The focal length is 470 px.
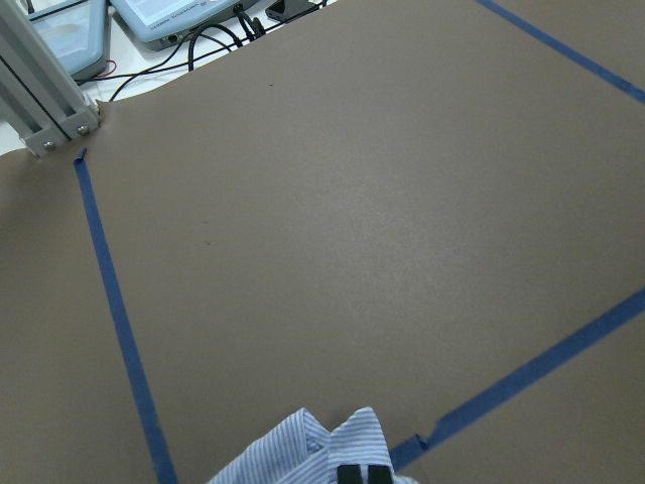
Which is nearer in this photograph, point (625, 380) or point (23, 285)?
point (625, 380)

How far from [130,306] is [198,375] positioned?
0.078m

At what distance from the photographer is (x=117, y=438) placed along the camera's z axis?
26.7 centimetres

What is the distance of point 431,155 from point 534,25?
0.173 metres

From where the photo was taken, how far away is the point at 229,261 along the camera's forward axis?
32.4 cm

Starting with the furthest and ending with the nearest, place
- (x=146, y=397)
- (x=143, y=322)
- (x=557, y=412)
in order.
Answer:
(x=143, y=322), (x=146, y=397), (x=557, y=412)

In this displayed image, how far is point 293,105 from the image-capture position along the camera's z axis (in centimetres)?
40.7

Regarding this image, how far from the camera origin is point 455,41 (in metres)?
0.414

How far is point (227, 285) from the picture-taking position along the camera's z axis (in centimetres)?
31.3

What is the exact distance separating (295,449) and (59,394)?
16.7 centimetres

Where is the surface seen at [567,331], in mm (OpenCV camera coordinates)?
(132, 49, 252)

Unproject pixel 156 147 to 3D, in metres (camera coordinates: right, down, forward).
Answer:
(-0.147, -0.082, 0.411)

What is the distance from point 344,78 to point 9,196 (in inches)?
12.40

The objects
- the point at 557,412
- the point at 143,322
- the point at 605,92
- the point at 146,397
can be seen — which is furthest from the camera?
the point at 605,92

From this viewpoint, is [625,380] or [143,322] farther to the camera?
[143,322]

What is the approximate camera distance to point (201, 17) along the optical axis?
0.679 metres

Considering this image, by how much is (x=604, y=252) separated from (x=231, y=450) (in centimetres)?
24.1

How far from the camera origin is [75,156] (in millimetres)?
424

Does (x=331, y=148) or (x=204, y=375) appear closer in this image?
(x=204, y=375)

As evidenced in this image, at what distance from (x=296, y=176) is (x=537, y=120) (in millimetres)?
183

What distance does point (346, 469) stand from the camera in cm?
20.2

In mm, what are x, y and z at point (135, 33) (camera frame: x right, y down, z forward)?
(-281, -308, 694)

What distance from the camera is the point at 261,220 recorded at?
1.116ft
